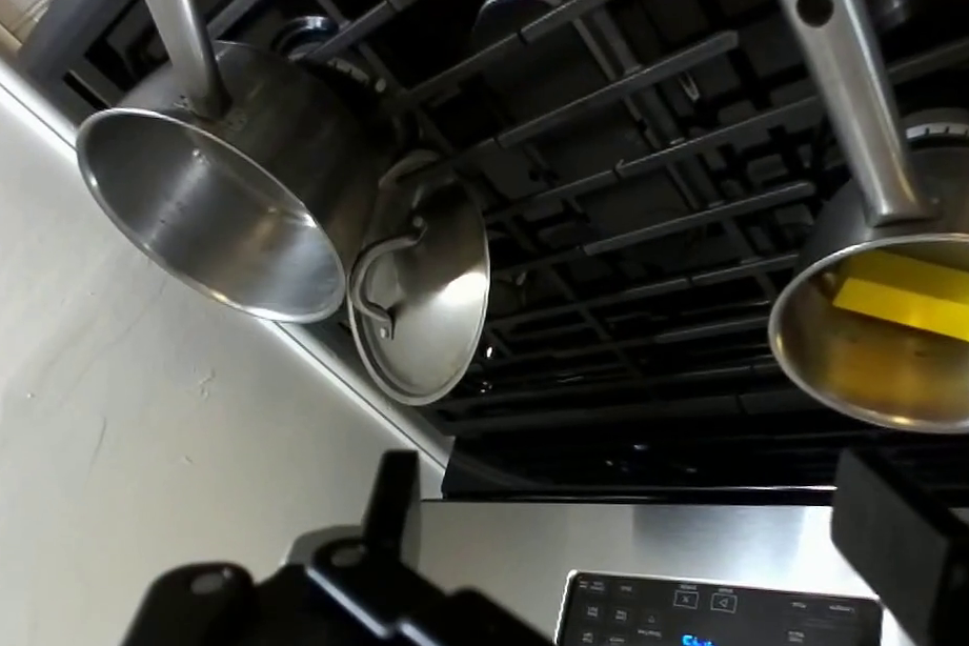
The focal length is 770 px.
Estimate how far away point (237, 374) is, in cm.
80.8
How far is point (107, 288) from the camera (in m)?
0.72
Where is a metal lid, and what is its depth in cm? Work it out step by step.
Pixel: (420, 270)
Opposite edges: (404, 403), (431, 187)
Apparent size = √((431 - 404)² + (403 - 187)²) = 218 px
Physical size ≈ 16.1 cm
Depth = focal length × physical size / apparent size = 770 × 16.1 / 218 = 56.9 cm
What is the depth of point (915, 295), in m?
0.43
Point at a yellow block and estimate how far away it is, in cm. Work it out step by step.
Pixel: (911, 291)
Opposite edges: (912, 326), (928, 262)
Apparent size = √((928 - 912)² + (326 - 262)²) = 66 px
Physical size ≈ 3.7 cm
Depth = focal length × physical size / apparent size = 770 × 3.7 / 66 = 43.2 cm
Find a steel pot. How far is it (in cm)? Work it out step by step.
Pixel: (256, 128)
Opposite edges: (121, 102), (361, 245)
Apparent size = √((361 - 121)² + (245 - 102)²) = 279 px
Physical size ≈ 16.5 cm
Depth = focal length × physical size / apparent size = 770 × 16.5 / 279 = 45.5 cm
